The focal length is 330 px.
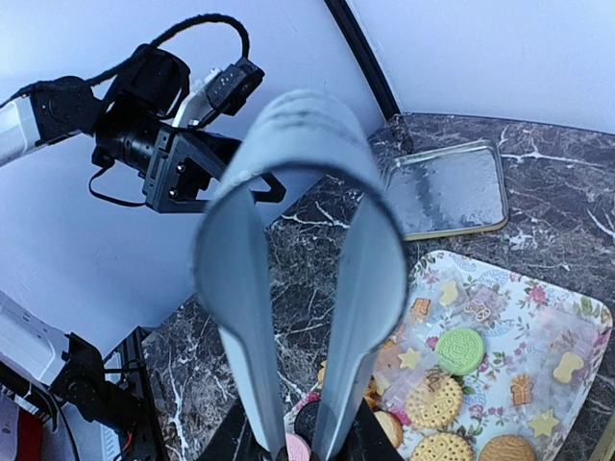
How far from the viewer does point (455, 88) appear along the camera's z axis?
0.53m

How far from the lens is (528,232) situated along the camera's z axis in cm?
29.8

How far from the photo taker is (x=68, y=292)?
493 mm

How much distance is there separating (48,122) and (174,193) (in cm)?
16.0

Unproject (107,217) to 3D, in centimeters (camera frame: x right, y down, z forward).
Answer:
(-32.8, -2.4, 49.8)

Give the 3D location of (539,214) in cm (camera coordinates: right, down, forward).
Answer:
(27.4, -1.9, 30.5)

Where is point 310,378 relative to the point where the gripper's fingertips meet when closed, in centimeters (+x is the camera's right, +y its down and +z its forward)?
(1.2, 10.1, 22.6)

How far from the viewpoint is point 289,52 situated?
0.58 meters

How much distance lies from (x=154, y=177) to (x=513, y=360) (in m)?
0.34

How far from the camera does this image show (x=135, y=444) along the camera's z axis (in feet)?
1.11

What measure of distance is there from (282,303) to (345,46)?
0.55m

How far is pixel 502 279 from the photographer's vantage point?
10.78 inches

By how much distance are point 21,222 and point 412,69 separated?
0.79 meters

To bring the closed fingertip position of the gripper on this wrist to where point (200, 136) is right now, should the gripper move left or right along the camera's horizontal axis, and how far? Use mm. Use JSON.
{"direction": "left", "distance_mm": 91}

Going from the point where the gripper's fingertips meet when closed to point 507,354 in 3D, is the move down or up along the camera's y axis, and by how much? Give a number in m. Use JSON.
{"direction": "down", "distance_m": 0.052}

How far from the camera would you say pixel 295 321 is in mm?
393

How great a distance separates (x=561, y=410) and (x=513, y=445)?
45mm

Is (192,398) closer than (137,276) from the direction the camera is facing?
Yes

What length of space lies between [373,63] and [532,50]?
1.175ft

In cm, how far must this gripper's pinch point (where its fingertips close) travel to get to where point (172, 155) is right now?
20.6

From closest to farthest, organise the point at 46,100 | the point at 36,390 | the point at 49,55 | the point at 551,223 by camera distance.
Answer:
the point at 46,100 < the point at 551,223 < the point at 49,55 < the point at 36,390

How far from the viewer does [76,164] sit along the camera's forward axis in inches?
17.67

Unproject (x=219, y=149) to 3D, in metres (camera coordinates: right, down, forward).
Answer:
(-0.077, -0.080, 0.308)

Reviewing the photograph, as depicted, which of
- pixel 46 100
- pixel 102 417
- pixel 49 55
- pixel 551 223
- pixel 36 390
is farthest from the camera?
pixel 36 390

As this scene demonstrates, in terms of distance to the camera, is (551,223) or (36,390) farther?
(36,390)

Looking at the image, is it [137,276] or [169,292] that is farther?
[169,292]

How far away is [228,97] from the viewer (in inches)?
10.65
